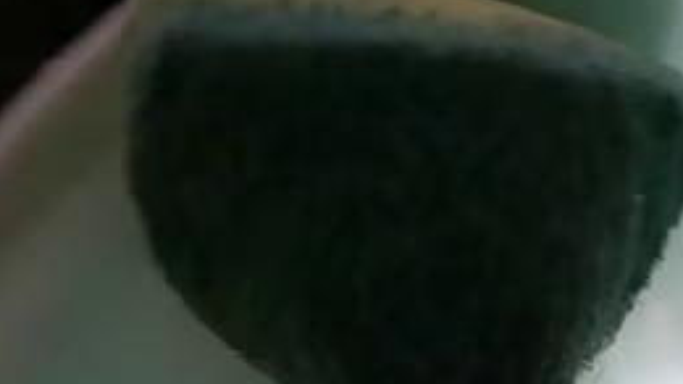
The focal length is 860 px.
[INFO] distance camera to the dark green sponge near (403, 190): 7.7 centimetres
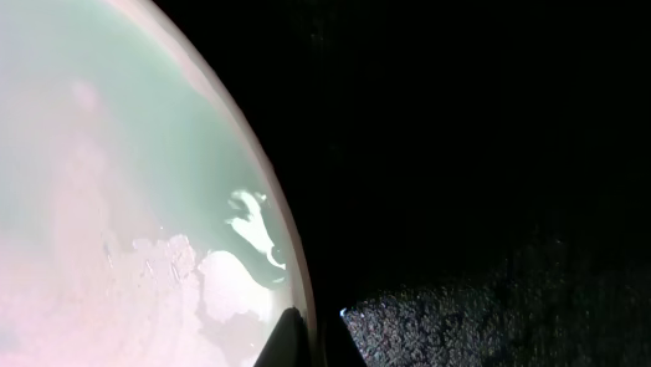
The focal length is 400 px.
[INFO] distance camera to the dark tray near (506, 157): 8.5 centimetres
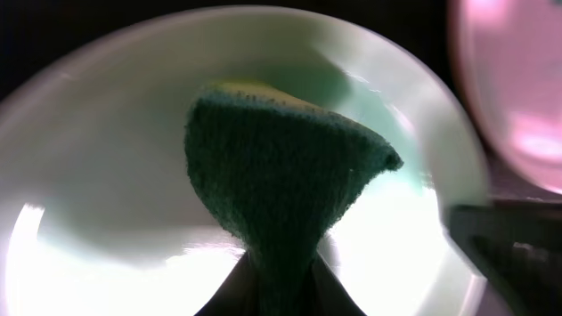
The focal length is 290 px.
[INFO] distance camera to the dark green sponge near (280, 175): 7.5 centimetres
